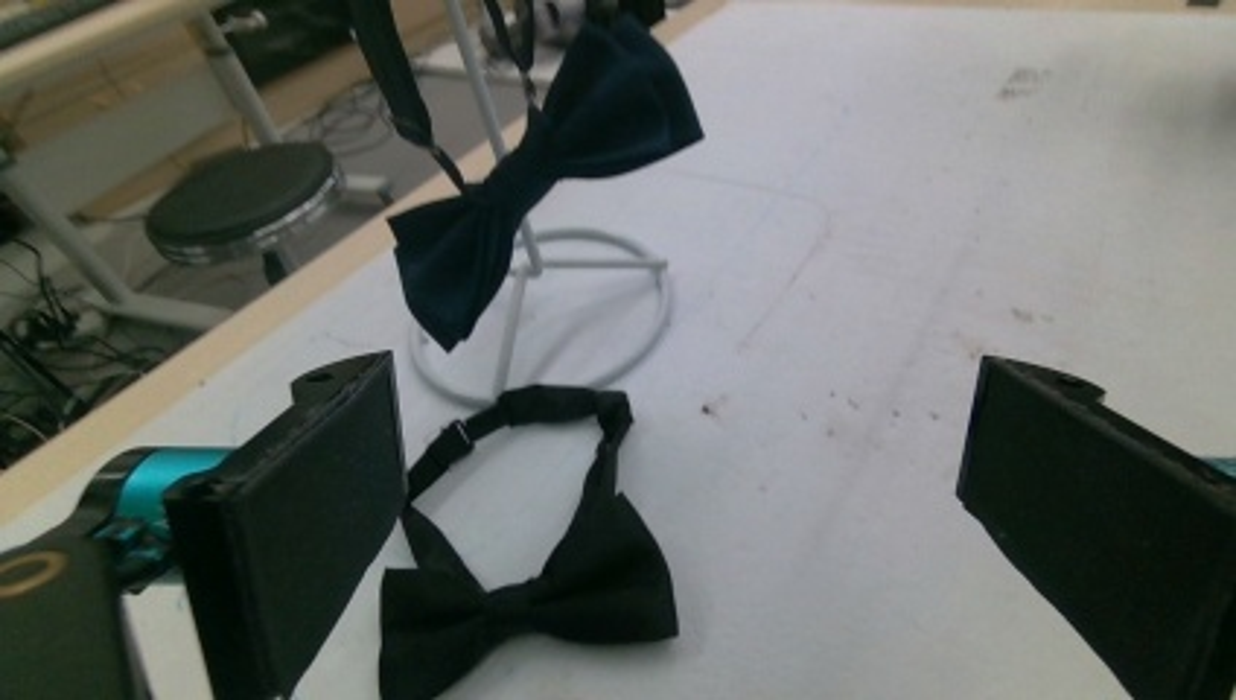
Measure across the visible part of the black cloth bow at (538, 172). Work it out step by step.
Actual size ≈ 11.4 cm
Opposite edges: (404, 287), (673, 58)
Size in pixels = √((673 − 404)² + (287 − 58)²) = 353 px
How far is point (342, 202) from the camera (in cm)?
180.9
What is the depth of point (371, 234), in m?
0.442
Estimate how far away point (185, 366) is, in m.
0.373
